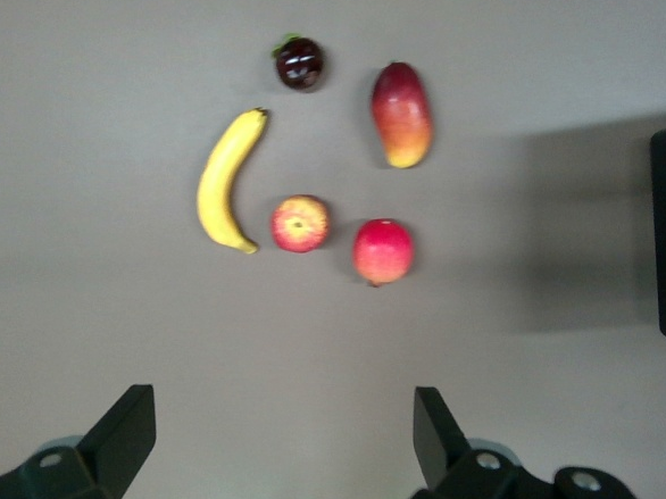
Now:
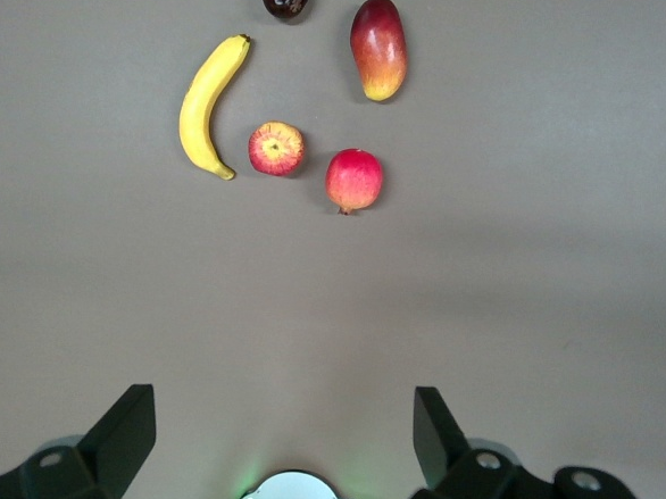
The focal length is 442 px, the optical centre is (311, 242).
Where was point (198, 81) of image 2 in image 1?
[214, 159]
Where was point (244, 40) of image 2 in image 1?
[261, 114]
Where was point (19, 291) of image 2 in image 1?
[47, 372]
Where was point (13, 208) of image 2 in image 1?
[36, 290]
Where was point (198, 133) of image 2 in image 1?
[218, 211]
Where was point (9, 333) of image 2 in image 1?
[39, 413]
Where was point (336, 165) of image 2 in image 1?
[364, 240]
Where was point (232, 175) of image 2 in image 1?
[255, 249]
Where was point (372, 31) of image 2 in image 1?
[393, 100]
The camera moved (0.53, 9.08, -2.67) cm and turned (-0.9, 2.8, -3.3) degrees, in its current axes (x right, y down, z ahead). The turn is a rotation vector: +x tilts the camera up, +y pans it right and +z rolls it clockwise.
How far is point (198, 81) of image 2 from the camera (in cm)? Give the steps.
In image 1: (214, 159)
Lens distortion: small
Corrected for the turn = (214, 159) rotated by (0.9, -2.8, 3.3) degrees = (196, 145)
Parallax in y = 145 - 81 = 64 px
Pixels from centre = 145 - 242 = -97 px
Depth = (focal length × move down - pixels from centre × move ahead) / parallax = (442 × 9.08 - (-97) × (-2.67)) / 64 = (4013.36 - 258.99) / 64 = 3754.37 / 64 = 58.7 cm
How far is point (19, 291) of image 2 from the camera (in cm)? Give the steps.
In image 1: (47, 372)
Lens distortion: small
Corrected for the turn = (47, 372) rotated by (0.9, -2.8, 3.3) degrees = (11, 352)
Parallax in y = 352 - 291 = 61 px
Pixels from centre = 352 - 242 = 110 px
Depth = (focal length × move down - pixels from centre × move ahead) / parallax = (442 × 9.08 - 110 × (-2.67)) / 61 = (4013.36 - (-293.7)) / 61 = 4307.06 / 61 = 70.6 cm
